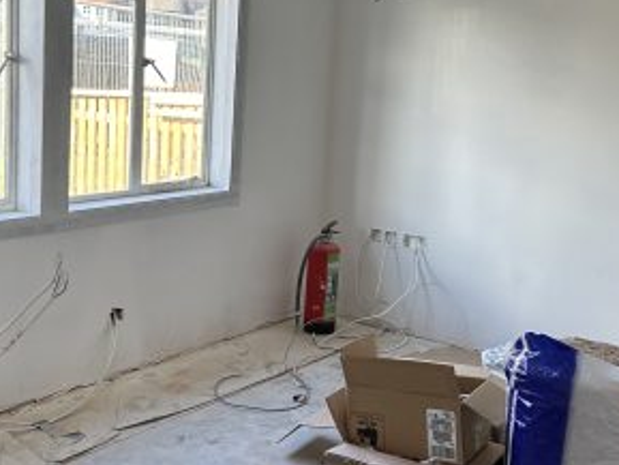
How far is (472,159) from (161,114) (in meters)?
1.69

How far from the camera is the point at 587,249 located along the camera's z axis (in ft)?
14.3

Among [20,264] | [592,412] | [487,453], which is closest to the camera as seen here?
[592,412]

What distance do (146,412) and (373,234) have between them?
74.9 inches

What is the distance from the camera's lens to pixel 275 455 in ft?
11.4

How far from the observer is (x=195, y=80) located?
14.6 feet

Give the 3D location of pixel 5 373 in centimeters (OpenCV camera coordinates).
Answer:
(-126, 58, 365)

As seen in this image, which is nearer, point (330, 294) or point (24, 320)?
point (24, 320)

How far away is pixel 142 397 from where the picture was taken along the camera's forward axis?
395cm

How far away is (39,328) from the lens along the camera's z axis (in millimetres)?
3749

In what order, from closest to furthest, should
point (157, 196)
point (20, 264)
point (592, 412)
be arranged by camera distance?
point (592, 412), point (20, 264), point (157, 196)

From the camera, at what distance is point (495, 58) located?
14.9 ft

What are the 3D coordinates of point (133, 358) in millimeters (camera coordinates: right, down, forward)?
(-846, 604, 4241)

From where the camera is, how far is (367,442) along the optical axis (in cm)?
308

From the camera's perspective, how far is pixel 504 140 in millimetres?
4575

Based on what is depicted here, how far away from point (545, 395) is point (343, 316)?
9.31 ft

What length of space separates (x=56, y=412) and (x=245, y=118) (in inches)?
69.8

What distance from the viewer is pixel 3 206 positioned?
3.64m

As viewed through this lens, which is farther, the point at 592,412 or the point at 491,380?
the point at 491,380

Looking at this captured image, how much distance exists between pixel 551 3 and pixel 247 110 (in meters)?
1.66

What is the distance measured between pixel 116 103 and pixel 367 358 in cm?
179

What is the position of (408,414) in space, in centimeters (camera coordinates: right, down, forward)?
(34, 62, 300)

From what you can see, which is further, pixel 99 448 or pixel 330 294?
pixel 330 294
